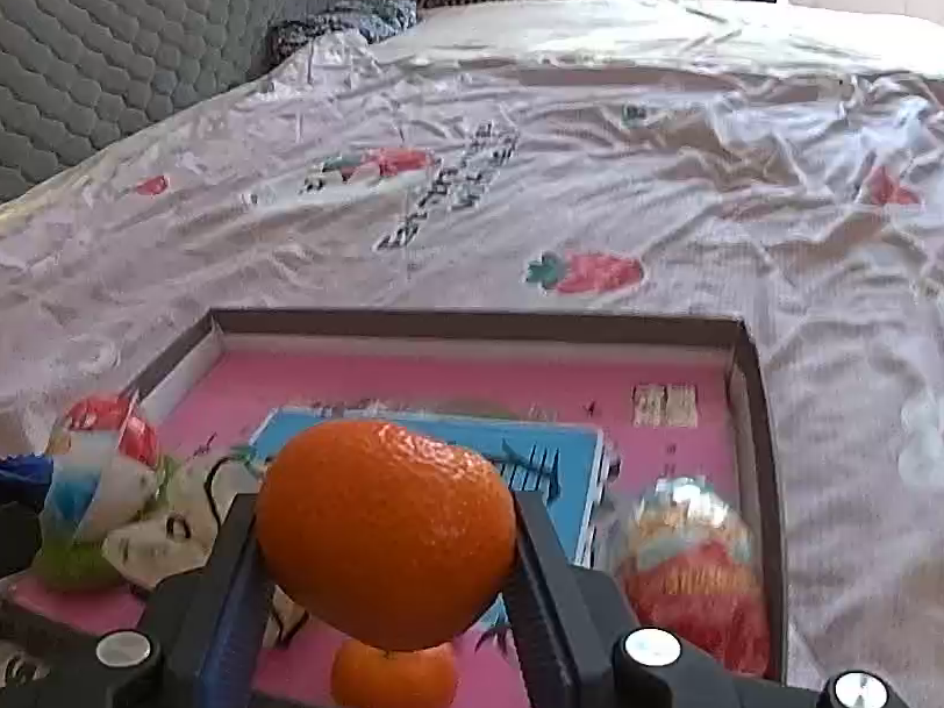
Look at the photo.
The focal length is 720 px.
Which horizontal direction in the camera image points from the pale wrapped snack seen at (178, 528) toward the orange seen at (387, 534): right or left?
right
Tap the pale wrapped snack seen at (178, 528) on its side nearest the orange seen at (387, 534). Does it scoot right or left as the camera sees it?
left
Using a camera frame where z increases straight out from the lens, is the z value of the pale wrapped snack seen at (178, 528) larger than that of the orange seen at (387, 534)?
yes
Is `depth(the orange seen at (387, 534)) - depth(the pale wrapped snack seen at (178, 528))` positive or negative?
negative
